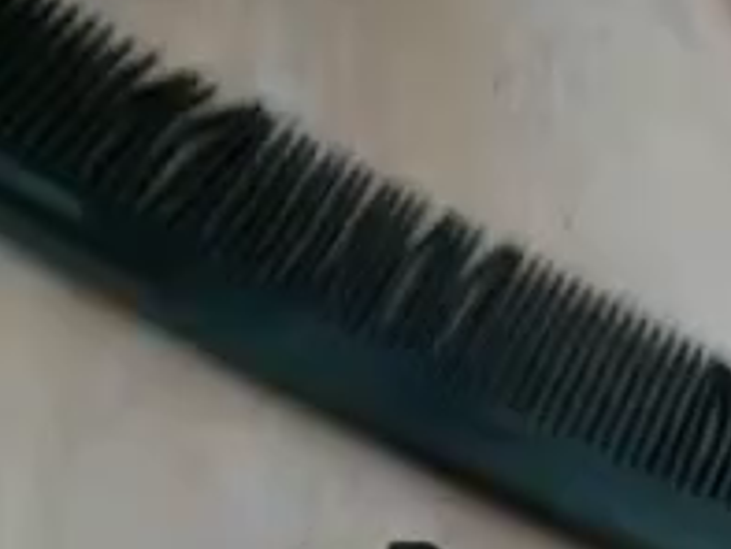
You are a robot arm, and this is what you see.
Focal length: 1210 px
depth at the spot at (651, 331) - 12.4 centimetres
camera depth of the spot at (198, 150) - 12.5 centimetres
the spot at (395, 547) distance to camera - 10.7 centimetres
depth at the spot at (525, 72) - 14.2 centimetres
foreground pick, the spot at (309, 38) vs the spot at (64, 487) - The spot at (64, 487)
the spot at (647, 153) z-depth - 13.9 centimetres
